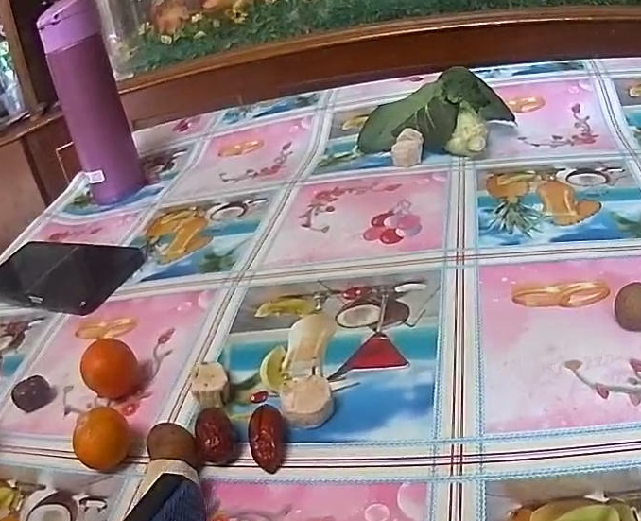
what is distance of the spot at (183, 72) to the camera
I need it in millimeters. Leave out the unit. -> 1404
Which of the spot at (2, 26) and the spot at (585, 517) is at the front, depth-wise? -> spot at (585, 517)
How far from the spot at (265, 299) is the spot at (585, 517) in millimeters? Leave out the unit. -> 231
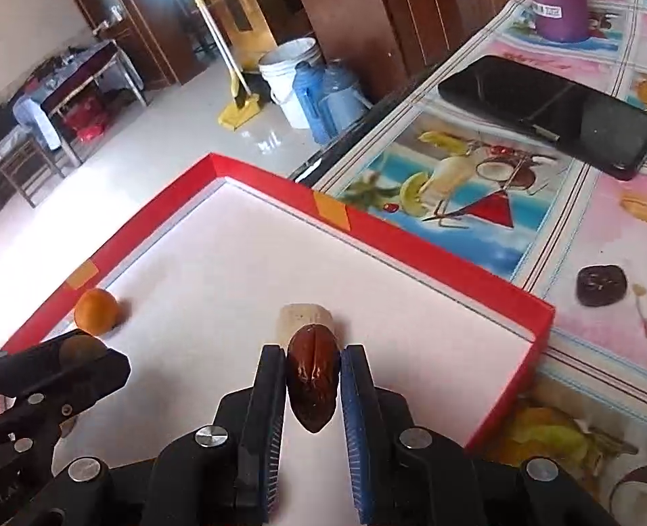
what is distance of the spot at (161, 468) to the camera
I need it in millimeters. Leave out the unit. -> 68
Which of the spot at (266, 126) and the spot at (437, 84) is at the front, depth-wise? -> spot at (437, 84)
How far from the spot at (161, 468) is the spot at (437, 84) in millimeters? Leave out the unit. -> 323
